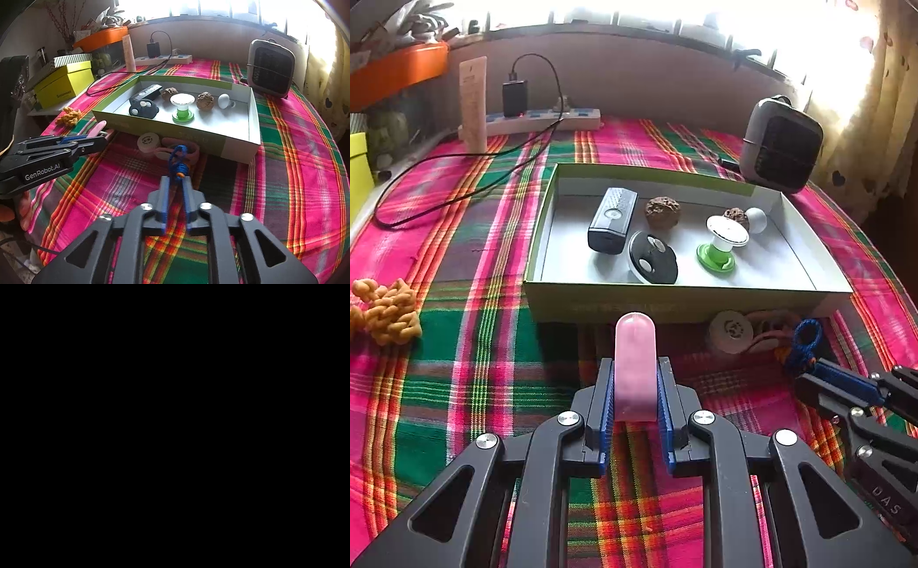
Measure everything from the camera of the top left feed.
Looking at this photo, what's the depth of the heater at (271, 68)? 0.201 meters
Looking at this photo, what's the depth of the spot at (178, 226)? 0.106 meters
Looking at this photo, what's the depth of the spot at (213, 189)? 0.127 meters
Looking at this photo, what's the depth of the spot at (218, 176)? 0.136 meters
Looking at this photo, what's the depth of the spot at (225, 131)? 0.177 meters
